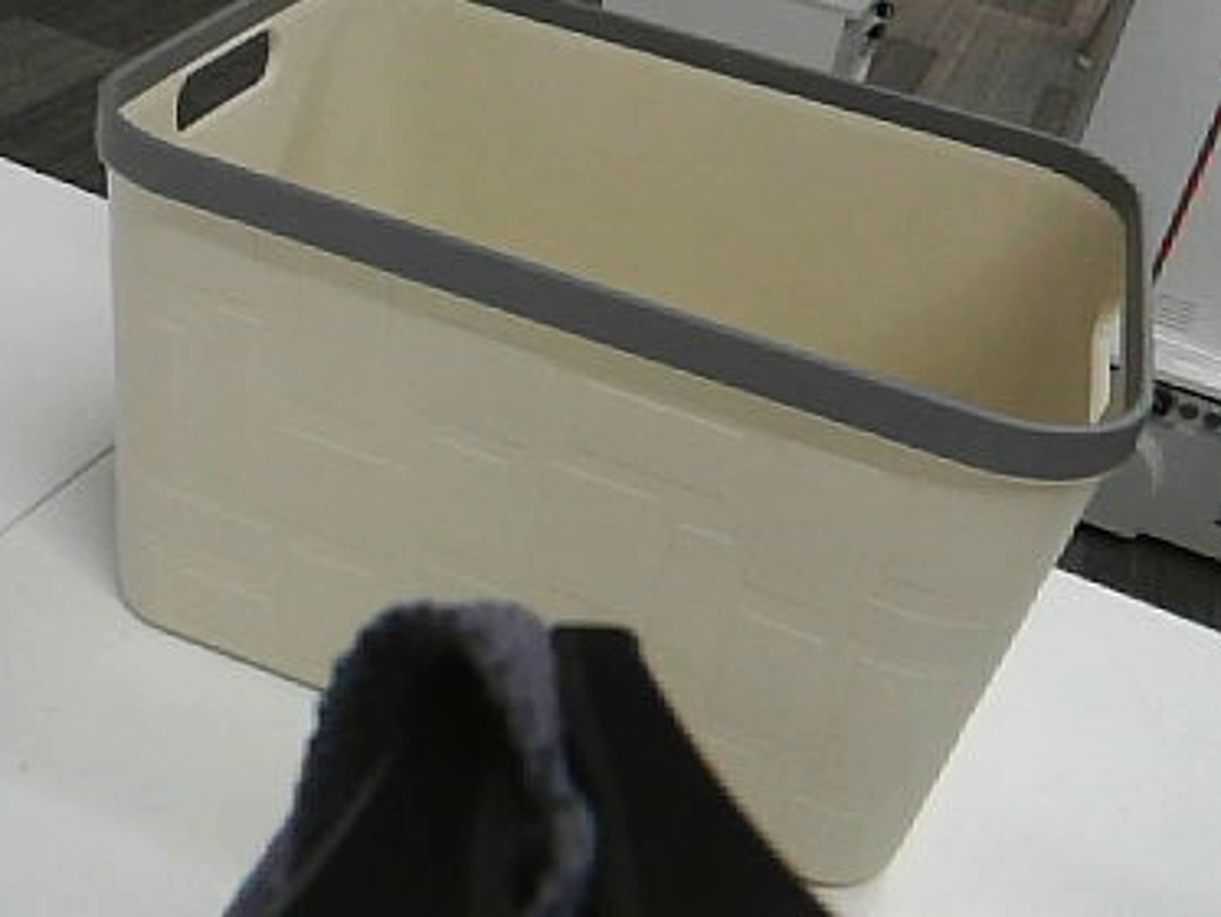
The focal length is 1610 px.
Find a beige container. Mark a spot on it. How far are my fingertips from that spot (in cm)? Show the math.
Where the fingertips would meet: at (526, 745), depth ≈ 12.1 cm
Beige container: at (581, 312), depth ≈ 48.4 cm
Ahead = object depth - fingertip depth = 48.4 - 12.1 = 36.3 cm
Right of the fingertips ≈ 1.6 cm
Down from the fingertips ≈ -3.4 cm
Total distance = sqrt(ahead^2 + right^2 + down^2) = sqrt(36.3^2 + 1.6^2 + (-3.4)^2) = 36.5 cm
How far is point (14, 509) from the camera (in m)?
0.673
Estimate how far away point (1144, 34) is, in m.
1.989
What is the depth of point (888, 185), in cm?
68.6
